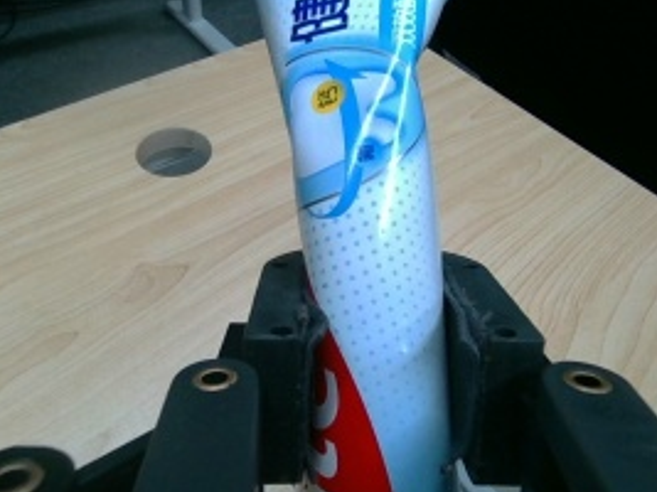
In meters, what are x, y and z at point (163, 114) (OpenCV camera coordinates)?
(-0.118, -0.094, 0.382)

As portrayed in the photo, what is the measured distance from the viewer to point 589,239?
34.6 centimetres

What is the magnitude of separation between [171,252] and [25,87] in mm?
1360

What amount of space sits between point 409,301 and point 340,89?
0.04 metres

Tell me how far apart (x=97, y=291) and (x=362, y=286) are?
0.24 meters

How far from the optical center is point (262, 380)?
7.5cm

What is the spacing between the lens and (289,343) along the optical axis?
75mm

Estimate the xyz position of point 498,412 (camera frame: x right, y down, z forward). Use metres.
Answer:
(0.025, 0.024, 0.078)

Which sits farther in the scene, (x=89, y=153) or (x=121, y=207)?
(x=89, y=153)

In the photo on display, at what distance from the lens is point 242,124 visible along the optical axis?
38.4 cm

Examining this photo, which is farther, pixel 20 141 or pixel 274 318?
pixel 20 141

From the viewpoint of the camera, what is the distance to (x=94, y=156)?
34.9 centimetres

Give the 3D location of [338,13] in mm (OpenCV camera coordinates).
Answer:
(1, -36, 84)

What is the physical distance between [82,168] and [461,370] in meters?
0.32

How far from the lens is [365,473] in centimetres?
8.4

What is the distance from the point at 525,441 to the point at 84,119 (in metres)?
0.37

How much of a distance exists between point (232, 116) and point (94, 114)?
3.78 inches

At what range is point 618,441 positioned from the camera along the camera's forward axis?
0.195ft

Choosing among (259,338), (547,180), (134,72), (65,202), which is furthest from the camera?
(134,72)

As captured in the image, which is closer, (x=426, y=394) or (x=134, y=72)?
(x=426, y=394)

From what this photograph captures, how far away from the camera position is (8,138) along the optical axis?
0.35 meters

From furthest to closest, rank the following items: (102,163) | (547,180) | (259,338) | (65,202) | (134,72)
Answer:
(134,72)
(547,180)
(102,163)
(65,202)
(259,338)

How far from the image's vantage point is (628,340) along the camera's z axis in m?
0.30
